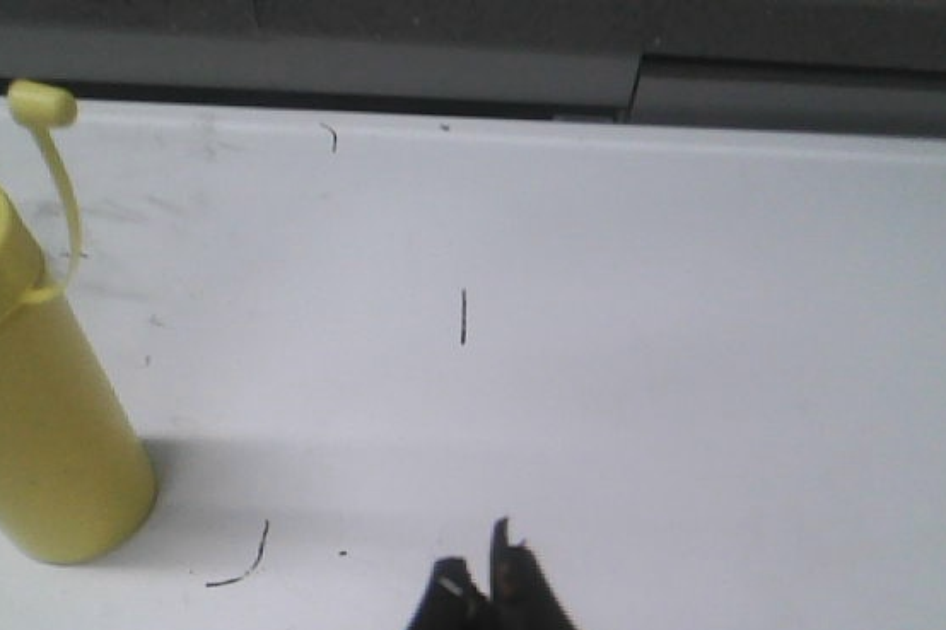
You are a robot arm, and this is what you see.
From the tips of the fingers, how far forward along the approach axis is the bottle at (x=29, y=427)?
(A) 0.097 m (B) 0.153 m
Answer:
B
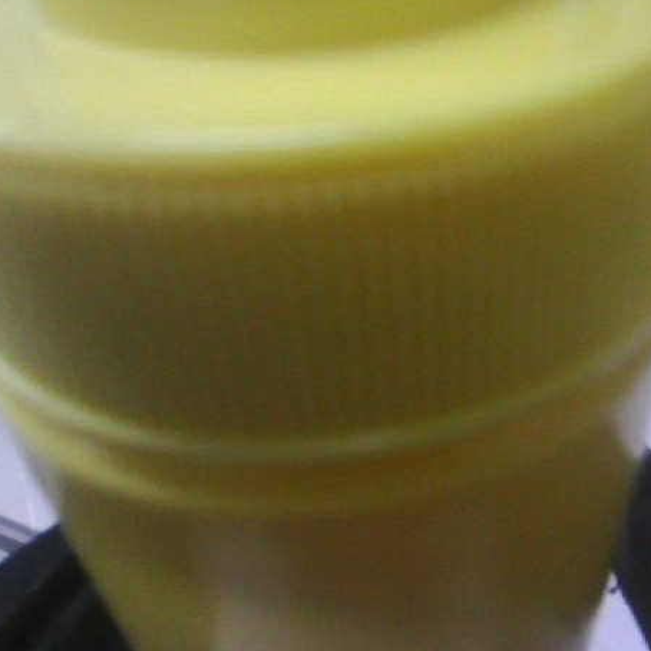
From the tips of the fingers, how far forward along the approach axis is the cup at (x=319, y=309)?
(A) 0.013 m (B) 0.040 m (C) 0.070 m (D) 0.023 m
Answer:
D
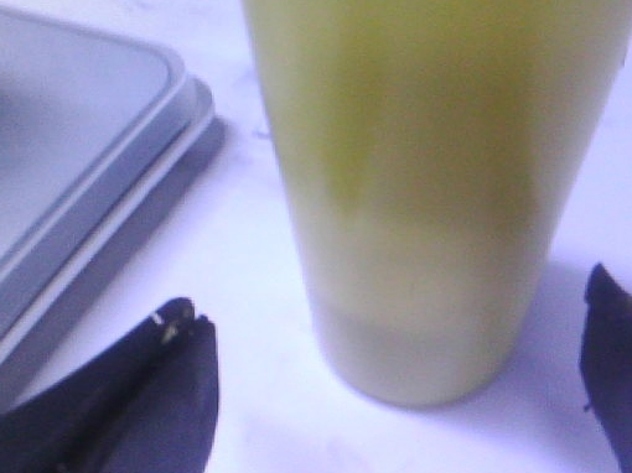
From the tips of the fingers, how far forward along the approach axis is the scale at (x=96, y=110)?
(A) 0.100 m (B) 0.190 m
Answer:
A
